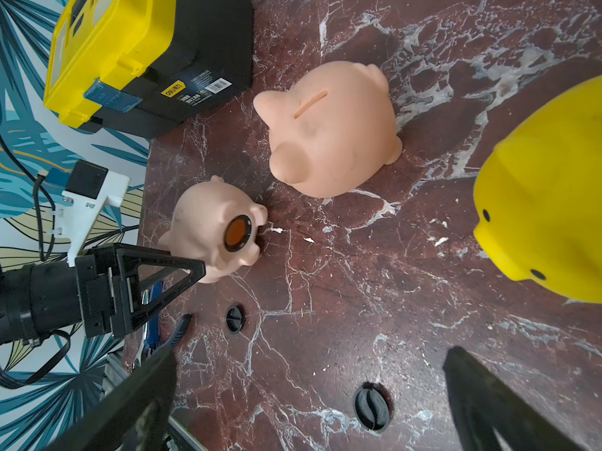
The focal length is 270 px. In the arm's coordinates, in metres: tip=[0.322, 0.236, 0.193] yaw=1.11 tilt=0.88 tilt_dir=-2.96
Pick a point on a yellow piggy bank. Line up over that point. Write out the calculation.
Yellow piggy bank: pixel (586, 194)
Where the gripper would land: (430, 305)
Offset right in the picture: about 0.090 m
Offset up in the picture: about 0.059 m
Picture right, in the arm's axes = (cos(yaw), sin(yaw)) = (cos(1.11), sin(1.11)) = (0.445, 0.896)
Picture up, in the arm's axes = (-sin(yaw), cos(yaw)) = (-0.896, 0.445)
Move = offset right * picture right + offset up * picture up = 0.090 * (0.445, 0.896) + 0.059 * (-0.896, 0.445) = (-0.013, 0.107) m
New position = tip + move = (0.322, 0.236) + (-0.013, 0.107) = (0.309, 0.343) m
Distance to move = sqrt((-0.013)^2 + 0.107^2) = 0.108 m
Lined up before moving (within 0.02 m)? 0.108 >= 0.02, so no
